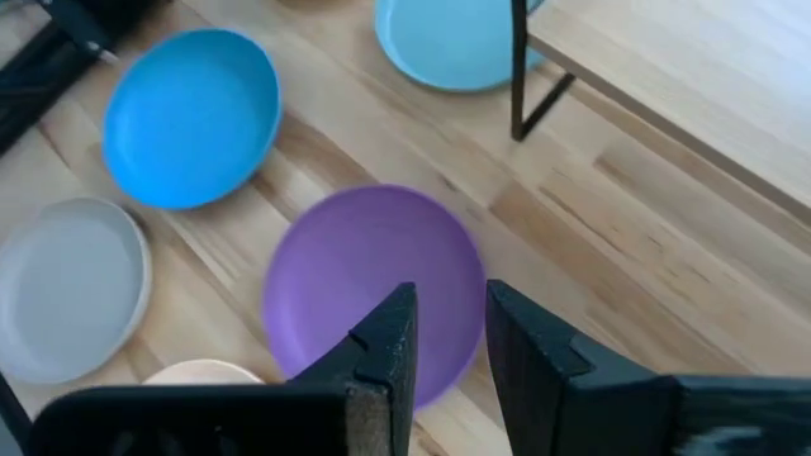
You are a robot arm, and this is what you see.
Alignment to the blue plate at pixel column 193, row 119, two components please: lateral and vertical.
[a] left: 0.250 metres, up: 0.012 metres
[b] right: 0.250 metres, up: 0.012 metres
a
sideways move needed to align with the magenta plate at pixel column 378, row 238?
[a] left: 0.043 metres
[b] right: 0.043 metres
a
Tell me whether the jaws would still fall short of the blue plate at pixel column 193, row 119 once pushed 0.74 metres along their axis.
[a] No
[b] Yes
a
how far forward must the claw go to be level with the magenta plate at pixel column 378, row 238
[a] 0.255 metres
[b] 0.449 metres
a
